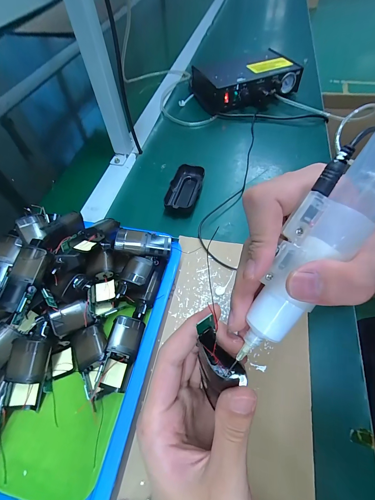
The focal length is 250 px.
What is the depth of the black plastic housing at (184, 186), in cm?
44.5
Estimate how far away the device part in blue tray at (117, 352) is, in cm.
28.2
